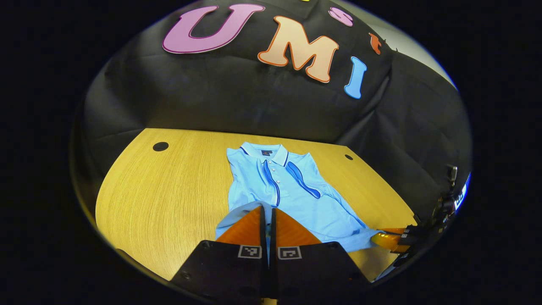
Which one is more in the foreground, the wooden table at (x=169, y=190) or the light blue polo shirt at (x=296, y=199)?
the wooden table
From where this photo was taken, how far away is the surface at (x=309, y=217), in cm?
24.6 centimetres
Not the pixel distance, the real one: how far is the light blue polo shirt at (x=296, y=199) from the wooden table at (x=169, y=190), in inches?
10.8 inches
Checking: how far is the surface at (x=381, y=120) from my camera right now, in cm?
67.8 centimetres
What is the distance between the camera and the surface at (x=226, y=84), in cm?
36.7 centimetres
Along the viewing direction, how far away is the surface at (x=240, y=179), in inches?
11.2 inches
